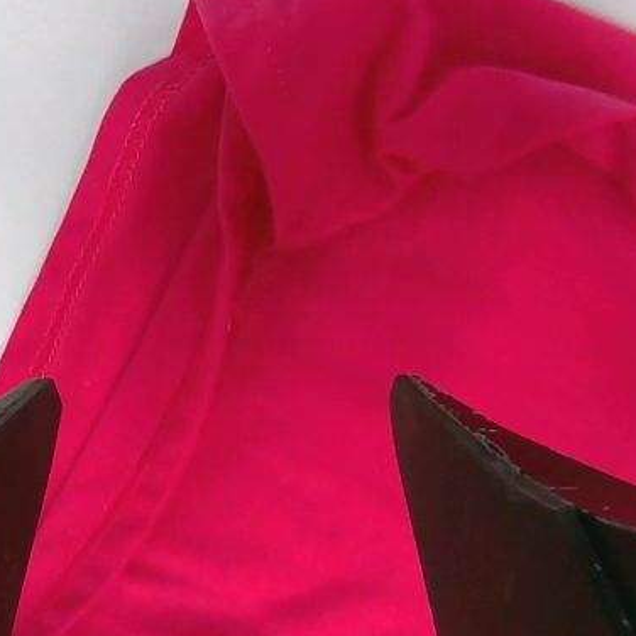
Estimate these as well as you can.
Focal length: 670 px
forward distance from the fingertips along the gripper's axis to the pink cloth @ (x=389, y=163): 0.07 metres
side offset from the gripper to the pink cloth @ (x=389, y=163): right by 0.05 metres
